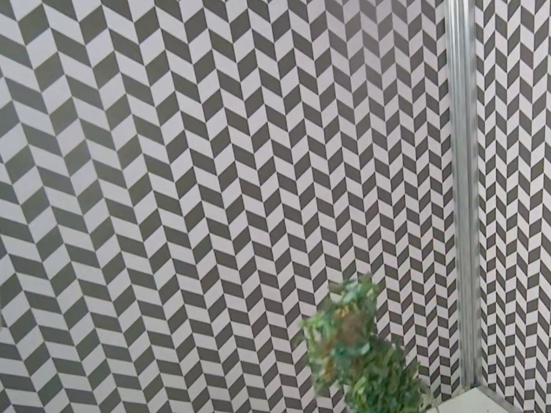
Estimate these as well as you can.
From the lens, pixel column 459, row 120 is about 714 mm away.
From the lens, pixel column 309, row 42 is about 642 mm away.
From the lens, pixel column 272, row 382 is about 703 mm away.
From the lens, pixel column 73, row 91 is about 578 mm away.
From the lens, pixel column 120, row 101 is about 590 mm away.
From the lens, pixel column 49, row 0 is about 563 mm away.
